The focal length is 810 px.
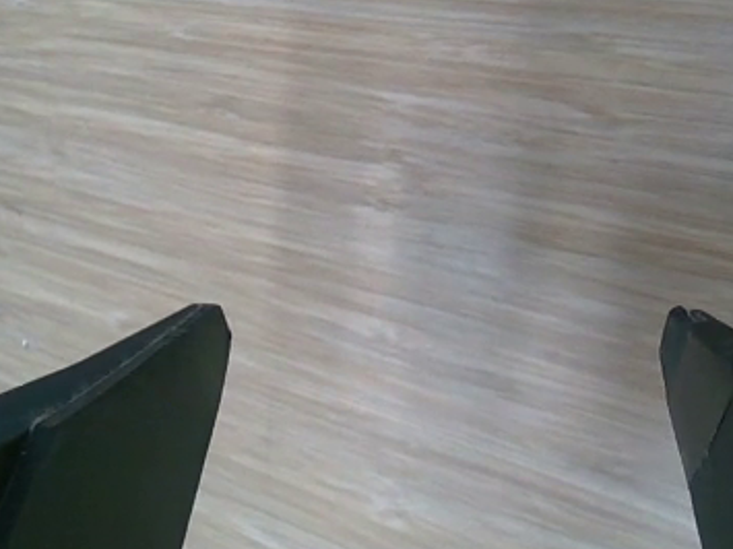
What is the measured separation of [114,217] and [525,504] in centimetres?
15.4

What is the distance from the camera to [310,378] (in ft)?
0.76

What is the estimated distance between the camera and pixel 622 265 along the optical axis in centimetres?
17.7

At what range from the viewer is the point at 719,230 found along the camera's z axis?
164 millimetres

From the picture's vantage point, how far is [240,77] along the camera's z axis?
0.23m

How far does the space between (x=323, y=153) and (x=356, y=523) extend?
10.2cm

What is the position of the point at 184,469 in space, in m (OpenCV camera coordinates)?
(-0.029, 0.031, 0.135)

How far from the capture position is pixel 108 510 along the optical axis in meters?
0.11

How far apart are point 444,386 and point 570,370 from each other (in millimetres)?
35

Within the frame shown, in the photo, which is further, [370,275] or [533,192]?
[370,275]

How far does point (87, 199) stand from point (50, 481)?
0.19 meters

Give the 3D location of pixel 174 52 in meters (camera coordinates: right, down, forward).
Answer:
(-0.056, -0.065, 0.240)

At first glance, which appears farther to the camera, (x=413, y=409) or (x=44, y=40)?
(x=44, y=40)

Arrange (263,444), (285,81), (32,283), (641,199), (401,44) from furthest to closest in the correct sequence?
1. (32,283)
2. (263,444)
3. (285,81)
4. (401,44)
5. (641,199)

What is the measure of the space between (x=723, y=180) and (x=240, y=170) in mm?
131

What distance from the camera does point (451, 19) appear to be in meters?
0.19

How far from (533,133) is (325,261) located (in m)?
0.07

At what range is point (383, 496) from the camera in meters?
0.22

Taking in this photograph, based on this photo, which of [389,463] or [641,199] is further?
[389,463]

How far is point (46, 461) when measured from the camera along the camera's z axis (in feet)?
0.30

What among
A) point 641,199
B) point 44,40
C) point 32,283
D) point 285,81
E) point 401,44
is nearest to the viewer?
point 641,199

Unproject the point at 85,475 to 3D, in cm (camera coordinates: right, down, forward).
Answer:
(-3.3, 2.4, 10.1)

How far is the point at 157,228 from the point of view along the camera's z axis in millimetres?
254
